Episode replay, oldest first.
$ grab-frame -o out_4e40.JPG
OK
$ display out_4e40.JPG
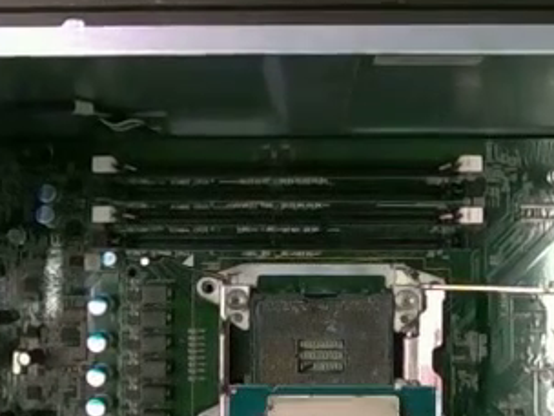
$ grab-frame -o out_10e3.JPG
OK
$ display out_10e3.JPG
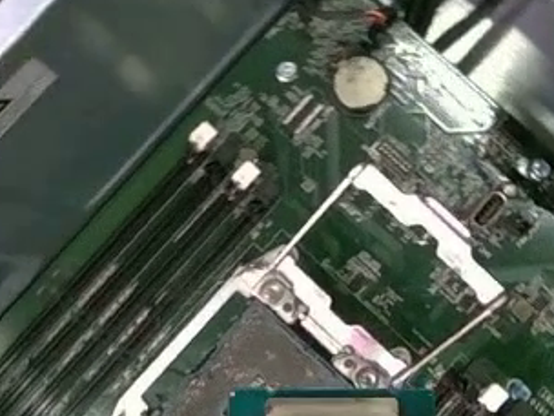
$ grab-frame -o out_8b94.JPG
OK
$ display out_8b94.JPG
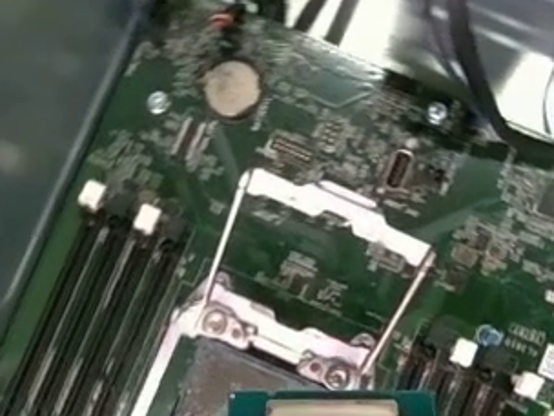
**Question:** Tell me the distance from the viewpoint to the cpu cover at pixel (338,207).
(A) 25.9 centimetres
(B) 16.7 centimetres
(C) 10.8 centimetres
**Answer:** (A) 25.9 centimetres

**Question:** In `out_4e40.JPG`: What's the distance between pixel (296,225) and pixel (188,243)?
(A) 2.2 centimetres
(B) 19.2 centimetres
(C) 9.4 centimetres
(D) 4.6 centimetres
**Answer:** (D) 4.6 centimetres

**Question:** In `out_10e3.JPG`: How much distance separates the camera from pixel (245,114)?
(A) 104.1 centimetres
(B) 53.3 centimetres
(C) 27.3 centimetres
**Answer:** (C) 27.3 centimetres

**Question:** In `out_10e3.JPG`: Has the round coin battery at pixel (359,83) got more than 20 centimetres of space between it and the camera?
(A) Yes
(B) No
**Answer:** (A) Yes

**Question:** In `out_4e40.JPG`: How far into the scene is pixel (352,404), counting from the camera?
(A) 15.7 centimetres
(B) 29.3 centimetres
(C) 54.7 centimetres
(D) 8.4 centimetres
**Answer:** (A) 15.7 centimetres

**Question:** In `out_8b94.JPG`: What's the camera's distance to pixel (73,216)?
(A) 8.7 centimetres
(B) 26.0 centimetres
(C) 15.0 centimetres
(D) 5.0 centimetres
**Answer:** (B) 26.0 centimetres

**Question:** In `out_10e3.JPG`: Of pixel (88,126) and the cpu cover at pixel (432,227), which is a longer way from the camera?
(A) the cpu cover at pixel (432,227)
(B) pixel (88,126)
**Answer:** (A) the cpu cover at pixel (432,227)

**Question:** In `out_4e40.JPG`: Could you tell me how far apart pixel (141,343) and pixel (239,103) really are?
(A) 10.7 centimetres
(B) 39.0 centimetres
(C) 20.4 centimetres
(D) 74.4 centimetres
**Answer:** (A) 10.7 centimetres

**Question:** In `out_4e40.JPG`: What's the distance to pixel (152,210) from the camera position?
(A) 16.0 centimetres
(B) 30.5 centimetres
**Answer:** (B) 30.5 centimetres

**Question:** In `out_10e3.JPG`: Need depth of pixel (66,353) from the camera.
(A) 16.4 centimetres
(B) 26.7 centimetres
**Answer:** (B) 26.7 centimetres

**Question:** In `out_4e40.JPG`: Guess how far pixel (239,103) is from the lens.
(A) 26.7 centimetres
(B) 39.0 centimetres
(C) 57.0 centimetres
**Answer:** (A) 26.7 centimetres

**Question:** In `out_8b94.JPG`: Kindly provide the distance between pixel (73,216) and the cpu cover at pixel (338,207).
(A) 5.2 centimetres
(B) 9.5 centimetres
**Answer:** (B) 9.5 centimetres

